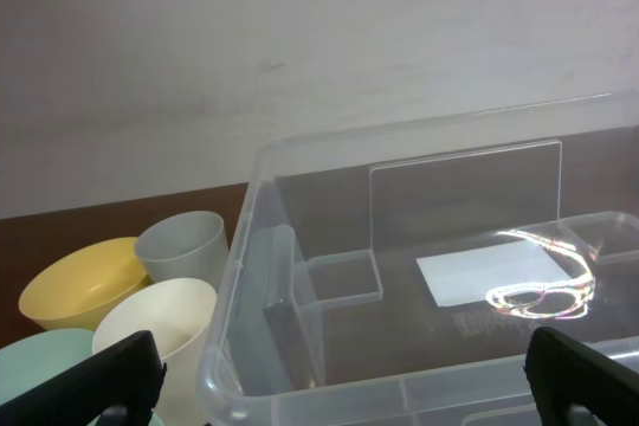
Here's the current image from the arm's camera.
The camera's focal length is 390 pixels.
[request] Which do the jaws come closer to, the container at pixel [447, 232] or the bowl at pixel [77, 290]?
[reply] the container
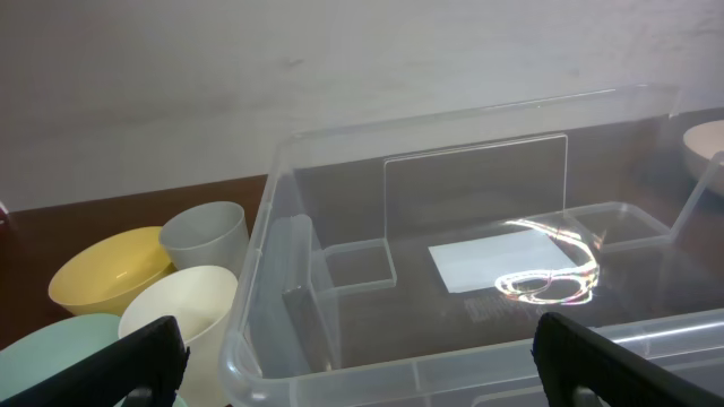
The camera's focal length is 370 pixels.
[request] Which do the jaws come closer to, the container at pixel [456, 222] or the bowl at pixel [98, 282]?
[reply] the container
